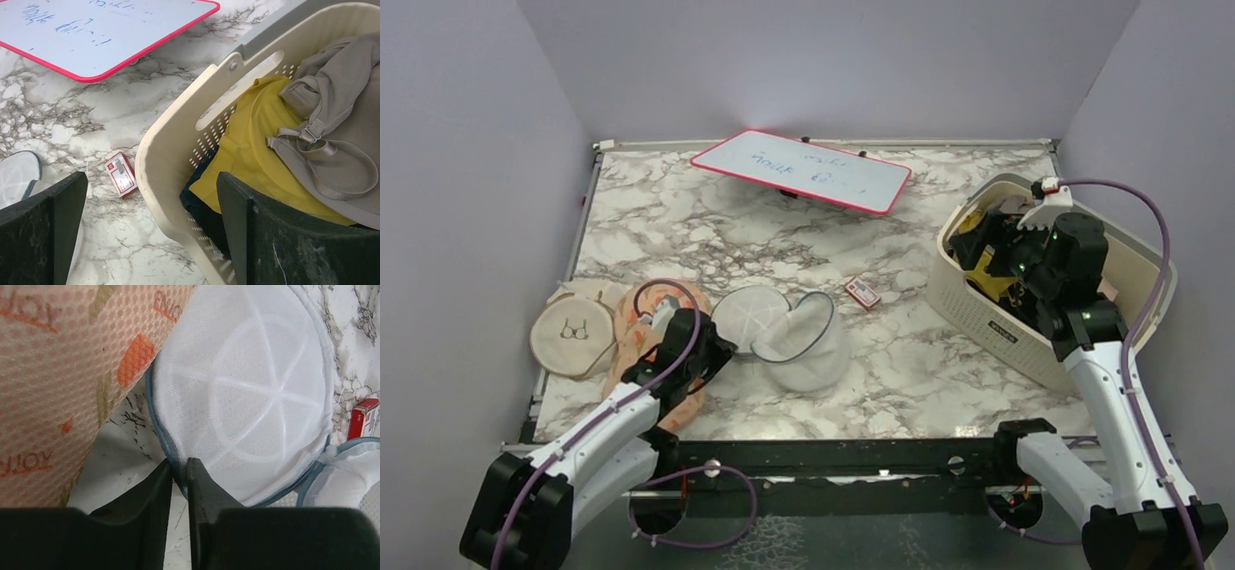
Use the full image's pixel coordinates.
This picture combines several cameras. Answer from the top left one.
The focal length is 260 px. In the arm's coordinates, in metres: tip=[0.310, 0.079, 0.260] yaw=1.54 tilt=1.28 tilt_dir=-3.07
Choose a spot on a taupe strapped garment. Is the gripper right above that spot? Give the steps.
Taupe strapped garment: pixel (366, 136)
Going straight down, the gripper lands at: (196, 206)
Gap right in the picture ≈ 0.153 m
Gap up in the picture ≈ 0.045 m
Picture right, in the arm's axes = (cos(yaw), sin(yaw)) = (cos(1.54), sin(1.54)) = (0.031, 1.000)
Picture up, in the arm's axes = (-sin(yaw), cos(yaw)) = (-1.000, 0.031)
Move = gap right × picture right + gap up × picture up = 0.153 × (0.031, 1.000) + 0.045 × (-1.000, 0.031) = (-0.040, 0.154) m
Goal = tip + move = (0.310, 0.079) + (-0.040, 0.154) = (0.270, 0.233) m
Distance to move = √((-0.040)² + 0.154²) = 0.159 m
Lined up (within 0.02 m)? 0.159 ≥ 0.02, so no
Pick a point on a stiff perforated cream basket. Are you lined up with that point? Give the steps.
Stiff perforated cream basket: pixel (170, 136)
Going straight down, the gripper lands at: (196, 206)
Gap right in the picture ≈ -0.009 m
Gap up in the picture ≈ 0.056 m
Picture right, in the arm's axes = (cos(yaw), sin(yaw)) = (cos(1.54), sin(1.54)) = (0.031, 1.000)
Picture up, in the arm's axes = (-sin(yaw), cos(yaw)) = (-1.000, 0.031)
Move = gap right × picture right + gap up × picture up = -0.009 × (0.031, 1.000) + 0.056 × (-1.000, 0.031) = (-0.056, -0.007) m
Goal = tip + move = (0.310, 0.079) + (-0.056, -0.007) = (0.254, 0.072) m
Distance to move = √((-0.056)² + (-0.007)²) = 0.056 m
Lined up (within 0.02 m)? 0.056 ≥ 0.02, so no
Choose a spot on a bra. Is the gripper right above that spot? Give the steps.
Bra: pixel (343, 89)
Going straight down, the gripper lands at: (196, 206)
Gap right in the picture ≈ 0.141 m
Gap up in the picture ≈ 0.082 m
Picture right, in the arm's axes = (cos(yaw), sin(yaw)) = (cos(1.54), sin(1.54)) = (0.031, 1.000)
Picture up, in the arm's axes = (-sin(yaw), cos(yaw)) = (-1.000, 0.031)
Move = gap right × picture right + gap up × picture up = 0.141 × (0.031, 1.000) + 0.082 × (-1.000, 0.031) = (-0.078, 0.144) m
Goal = tip + move = (0.310, 0.079) + (-0.078, 0.144) = (0.232, 0.223) m
Distance to move = √((-0.078)² + 0.144²) = 0.164 m
Lined up (within 0.02 m)? 0.164 ≥ 0.02, so no
